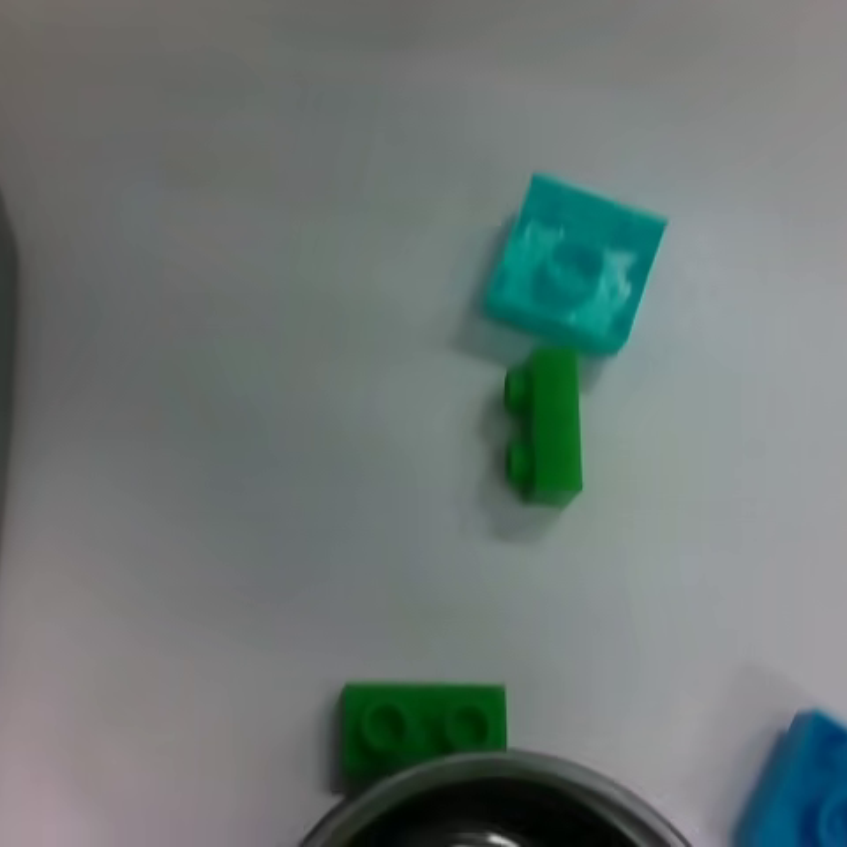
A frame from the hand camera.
Q1. Of the green brick near (397, 724) and the teal block near (577, 256), which lies nearer to the camera?
[1] the green brick
[2] the teal block
A1. 1

Q2. how wide the teal block near (577, 256) is?
[1] 31 mm
[2] 63 mm
A2. 1

Q3. Taking depth into account, what's the distance between the green brick near (397, 724) and the teal block near (577, 256)?
[1] 106 mm
[2] 183 mm
[3] 316 mm
A3. 1

